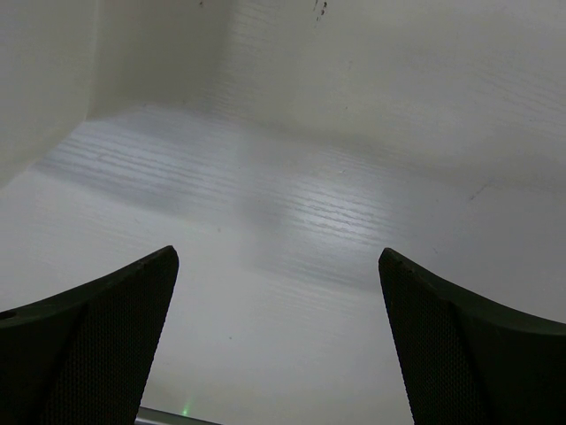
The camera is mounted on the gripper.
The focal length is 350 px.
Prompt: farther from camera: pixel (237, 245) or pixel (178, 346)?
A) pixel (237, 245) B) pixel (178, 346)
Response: B

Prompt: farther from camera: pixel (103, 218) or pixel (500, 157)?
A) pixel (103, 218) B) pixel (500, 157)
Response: A

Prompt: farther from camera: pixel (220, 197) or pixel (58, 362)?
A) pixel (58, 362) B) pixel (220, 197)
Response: B

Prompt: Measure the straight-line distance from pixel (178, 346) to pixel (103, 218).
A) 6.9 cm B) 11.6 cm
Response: B

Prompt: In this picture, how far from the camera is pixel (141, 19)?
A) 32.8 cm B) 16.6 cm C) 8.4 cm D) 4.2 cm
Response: B

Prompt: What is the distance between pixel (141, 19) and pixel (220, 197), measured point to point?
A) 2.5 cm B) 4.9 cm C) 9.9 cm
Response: C

